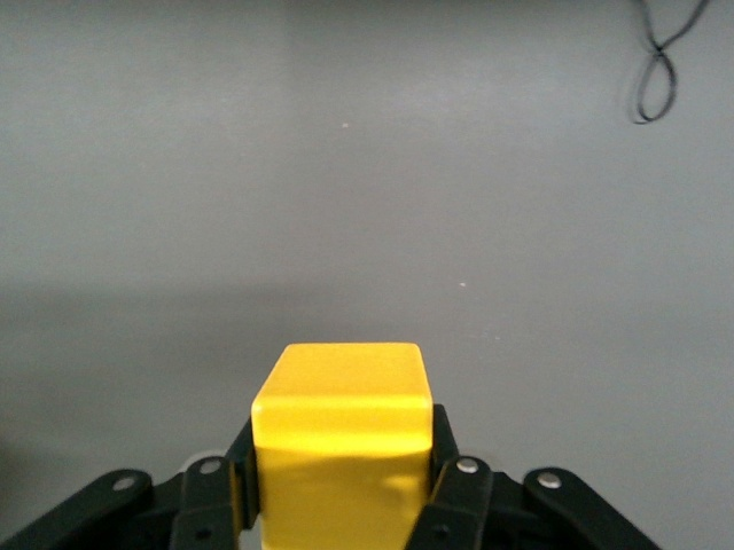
Roughly how far is the surface at column 234, row 245 from the surface at column 710, row 480 in the actual scene? Measure in inches. Answer: 28.7 inches.
Roughly how far is the surface at column 613, row 158 from the surface at column 114, row 246 in the actual scene? Measure in inches. Answer: 23.8 inches.
Roughly how far is the surface at column 515, row 460 from the surface at column 678, row 473 in the actual scene? Measure in inches. Answer: 9.2 inches.
the surface at column 234, row 245 further than 30 inches from cam
(Y/N) Answer: N.
